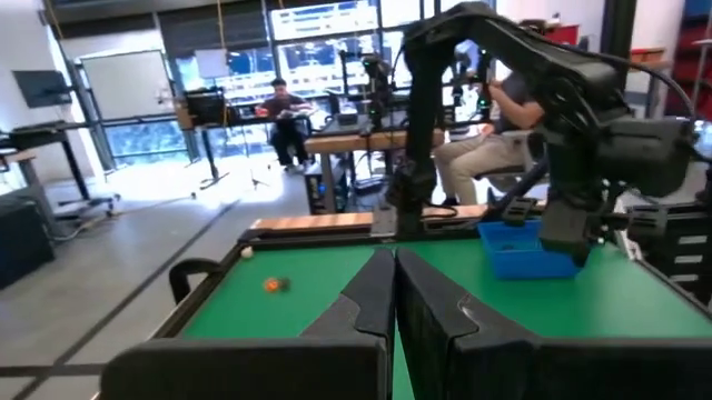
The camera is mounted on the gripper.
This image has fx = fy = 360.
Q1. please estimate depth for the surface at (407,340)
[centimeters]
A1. 8.7 centimeters

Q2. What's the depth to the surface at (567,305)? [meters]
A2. 0.499 meters

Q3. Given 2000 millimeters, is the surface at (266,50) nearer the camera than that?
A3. no

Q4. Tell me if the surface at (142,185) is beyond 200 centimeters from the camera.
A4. yes

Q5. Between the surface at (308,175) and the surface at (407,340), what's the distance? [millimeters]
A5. 2753 millimeters

